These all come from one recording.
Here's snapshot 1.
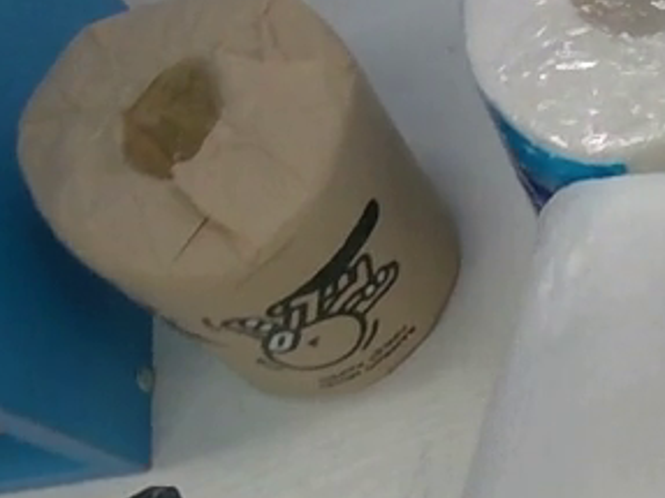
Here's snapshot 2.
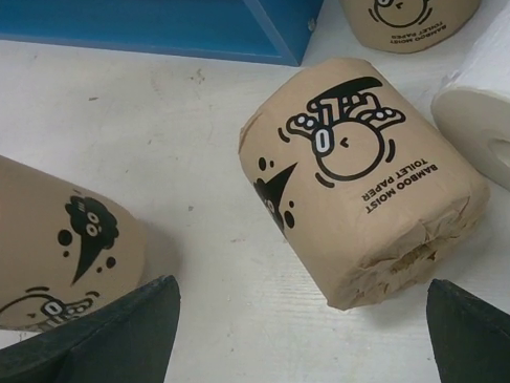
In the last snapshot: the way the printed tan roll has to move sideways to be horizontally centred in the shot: left.
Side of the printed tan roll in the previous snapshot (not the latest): left.
